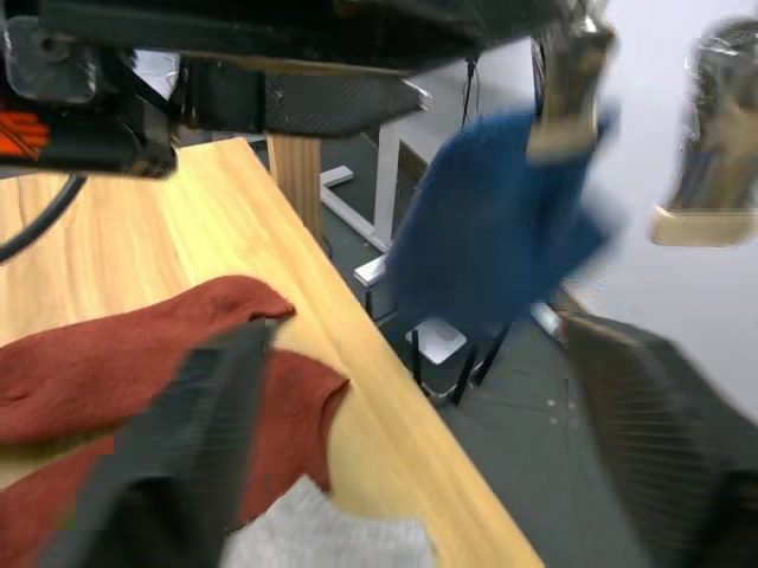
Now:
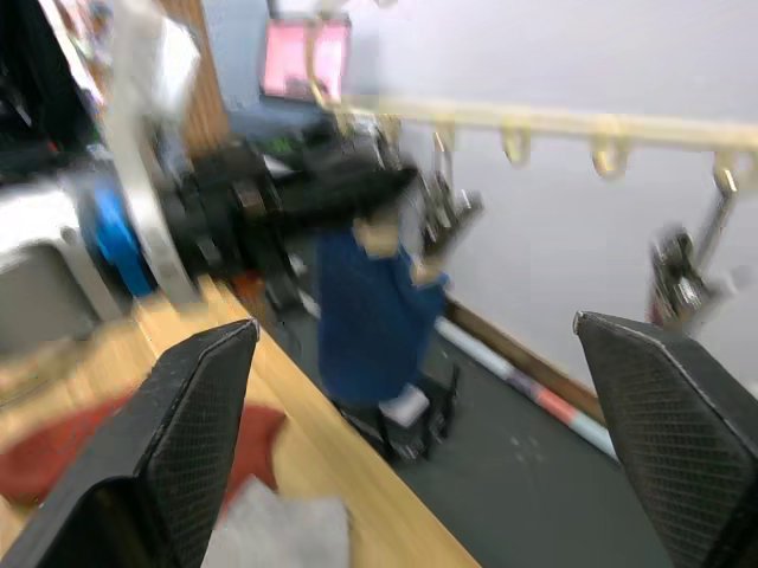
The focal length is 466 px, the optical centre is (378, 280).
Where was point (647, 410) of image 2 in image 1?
on the gripper
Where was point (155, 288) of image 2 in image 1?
moved
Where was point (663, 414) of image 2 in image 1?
on the gripper
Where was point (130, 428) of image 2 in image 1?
on the gripper
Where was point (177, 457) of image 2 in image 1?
on the gripper
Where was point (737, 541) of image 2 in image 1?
on the gripper
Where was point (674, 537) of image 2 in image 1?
on the gripper
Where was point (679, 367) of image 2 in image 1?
on the gripper
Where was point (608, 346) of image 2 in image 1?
on the gripper
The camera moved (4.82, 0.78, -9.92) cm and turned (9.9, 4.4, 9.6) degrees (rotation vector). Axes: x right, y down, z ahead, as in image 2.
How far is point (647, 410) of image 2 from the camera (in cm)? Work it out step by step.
Same point in image 1: it moves with the camera, so can't triangulate
Depth: about 7.8 cm
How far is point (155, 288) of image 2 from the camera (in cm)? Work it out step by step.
Same point in image 1: it moved, so can't triangulate
Depth: about 18.4 cm
